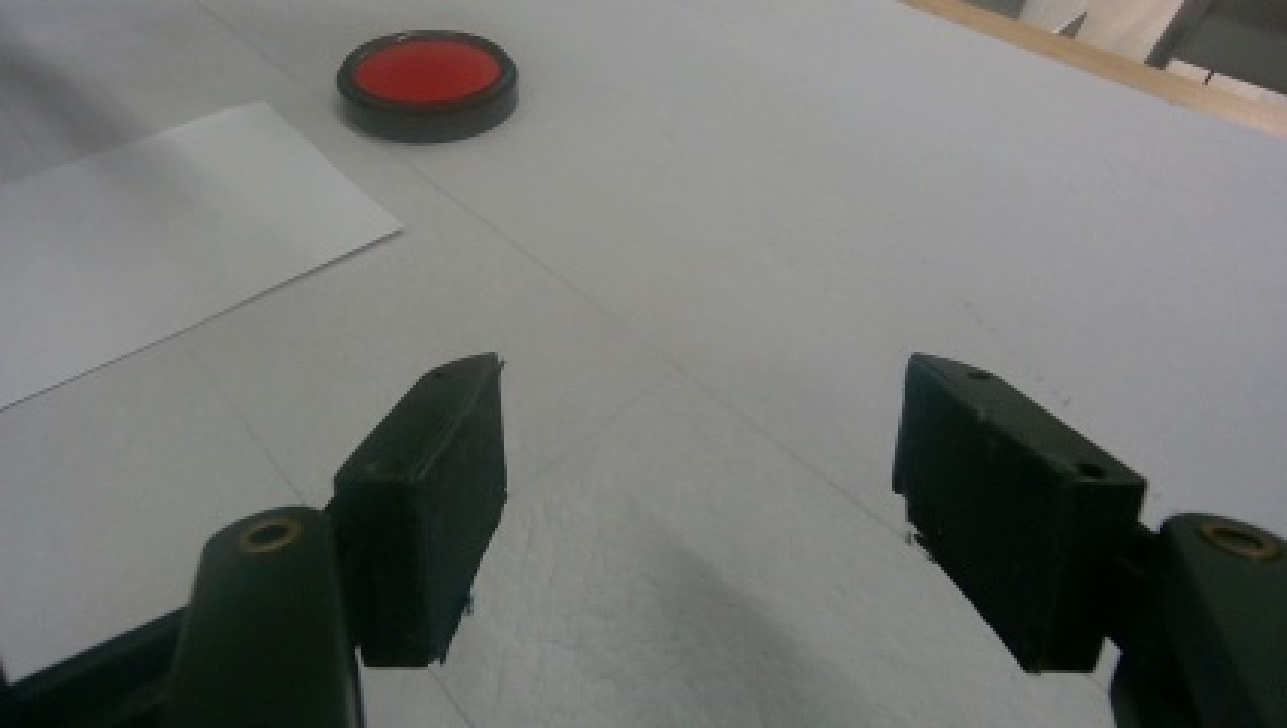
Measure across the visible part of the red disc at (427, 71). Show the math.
True span: about 5.5 cm
Endpoints: (356, 71), (499, 71)
Span in pixels = 499 - 356 = 143 px
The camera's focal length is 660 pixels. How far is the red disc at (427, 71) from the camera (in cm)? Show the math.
Distance = focal length * true span / span in pixels = 660 * 5.5 / 143 = 25.4 cm
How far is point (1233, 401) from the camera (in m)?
0.184
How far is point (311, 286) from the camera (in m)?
0.192
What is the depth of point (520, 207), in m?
0.223
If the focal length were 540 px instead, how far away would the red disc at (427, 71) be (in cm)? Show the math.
Distance = focal length * true span / span in pixels = 540 * 5.5 / 143 = 20.8 cm
